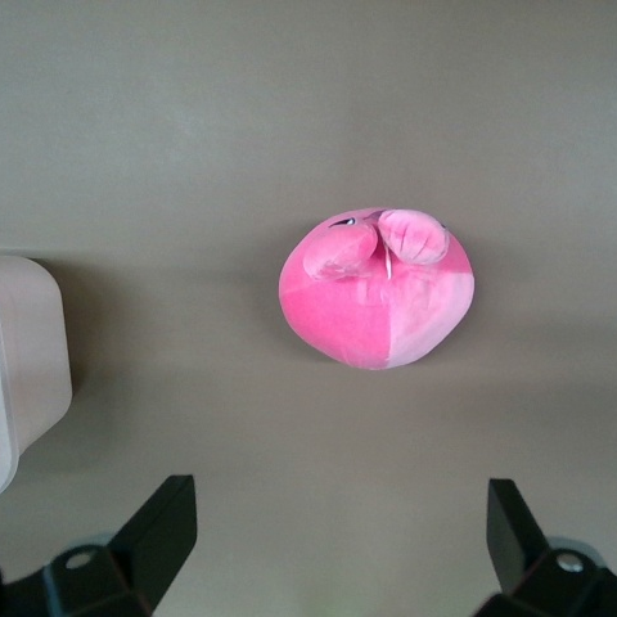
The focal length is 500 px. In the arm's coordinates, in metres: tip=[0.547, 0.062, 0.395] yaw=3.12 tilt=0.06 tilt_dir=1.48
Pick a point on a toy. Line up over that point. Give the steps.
Toy: pixel (377, 296)
Spot straight below the gripper: (365, 327)
Gap right in the image ≈ 0.010 m
Gap up in the image ≈ 0.028 m
Image right, in the arm's axes = (cos(yaw), sin(yaw)) = (cos(3.12), sin(3.12)) = (-1.000, 0.022)
Image up, in the arm's axes = (-sin(yaw), cos(yaw)) = (-0.022, -1.000)
Move = gap right · image right + gap up · image up = 0.010 · (-1.000, 0.022) + 0.028 · (-0.022, -1.000) = (-0.011, -0.028) m
New position = tip + move = (0.547, 0.062) + (-0.011, -0.028) = (0.536, 0.034) m
Distance to move = √((-0.011)² + (-0.028)²) = 0.030 m
Lined up already (within 0.02 m)? 0.030 ≥ 0.02, so no
